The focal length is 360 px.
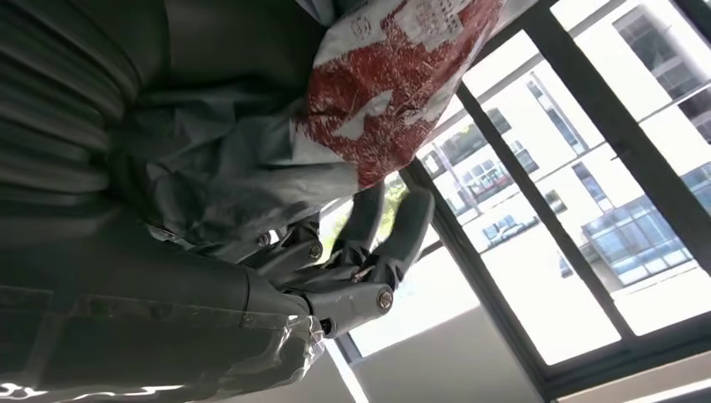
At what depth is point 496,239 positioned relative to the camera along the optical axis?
1.83 m

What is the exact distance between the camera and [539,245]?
1.76 m

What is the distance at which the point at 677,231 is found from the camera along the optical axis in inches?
59.93

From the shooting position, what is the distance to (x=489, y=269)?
72.40 inches

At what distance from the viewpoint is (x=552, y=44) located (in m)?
1.67

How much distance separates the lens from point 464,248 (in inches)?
73.24

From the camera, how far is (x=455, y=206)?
1.90 m

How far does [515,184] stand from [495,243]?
311mm

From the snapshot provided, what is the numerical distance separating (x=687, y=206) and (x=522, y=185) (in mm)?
639

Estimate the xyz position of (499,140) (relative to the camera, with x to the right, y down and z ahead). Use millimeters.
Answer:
(725, -329, 1803)

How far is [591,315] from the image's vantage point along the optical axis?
168.4 cm

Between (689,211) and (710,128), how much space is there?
1.160 ft

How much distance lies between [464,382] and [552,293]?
62.8 centimetres

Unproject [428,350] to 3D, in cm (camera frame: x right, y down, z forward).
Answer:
(38.9, 75.3, 188.2)

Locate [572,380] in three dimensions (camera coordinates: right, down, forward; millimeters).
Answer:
(1023, 819, 1678)

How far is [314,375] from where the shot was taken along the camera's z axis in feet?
6.75

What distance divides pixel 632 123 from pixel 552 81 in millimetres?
386

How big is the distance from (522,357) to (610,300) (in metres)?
0.48
